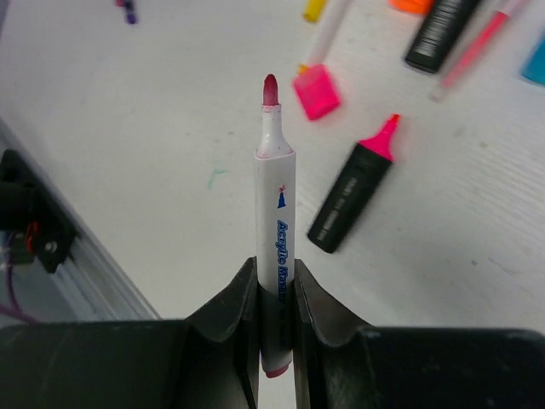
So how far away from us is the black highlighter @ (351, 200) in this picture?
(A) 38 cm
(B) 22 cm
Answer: B
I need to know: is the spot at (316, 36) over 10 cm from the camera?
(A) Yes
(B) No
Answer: A
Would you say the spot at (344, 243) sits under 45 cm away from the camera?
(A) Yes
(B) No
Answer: A
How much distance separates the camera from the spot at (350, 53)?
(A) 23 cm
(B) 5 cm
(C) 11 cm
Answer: A
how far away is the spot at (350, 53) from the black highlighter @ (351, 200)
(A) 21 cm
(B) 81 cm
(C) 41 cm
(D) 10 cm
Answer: D
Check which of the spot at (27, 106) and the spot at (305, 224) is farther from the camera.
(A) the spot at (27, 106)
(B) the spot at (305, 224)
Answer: A
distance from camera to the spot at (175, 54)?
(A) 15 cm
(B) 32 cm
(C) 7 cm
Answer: B
